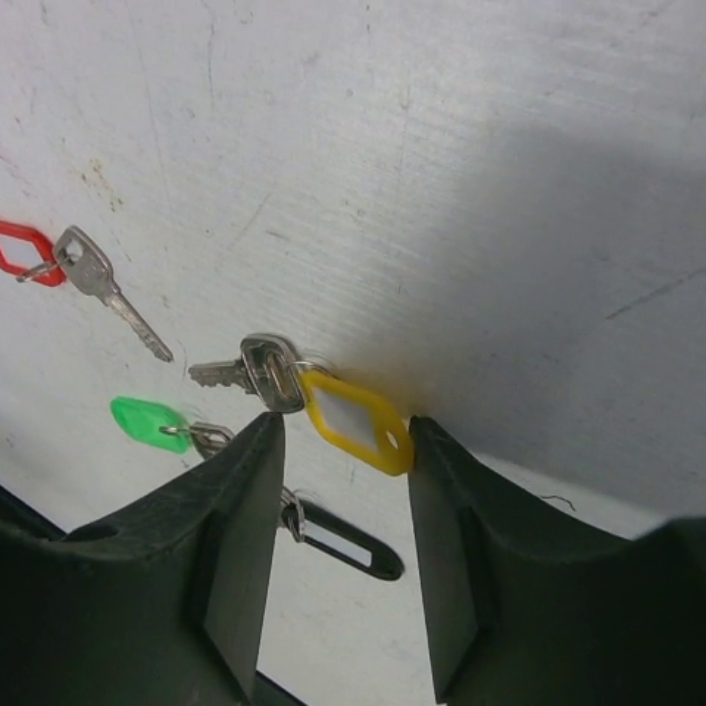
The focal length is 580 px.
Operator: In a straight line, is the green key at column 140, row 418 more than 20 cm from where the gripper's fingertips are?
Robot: No
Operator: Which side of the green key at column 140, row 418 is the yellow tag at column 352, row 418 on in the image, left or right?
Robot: right
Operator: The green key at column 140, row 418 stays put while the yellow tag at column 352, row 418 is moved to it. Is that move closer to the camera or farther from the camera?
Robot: farther
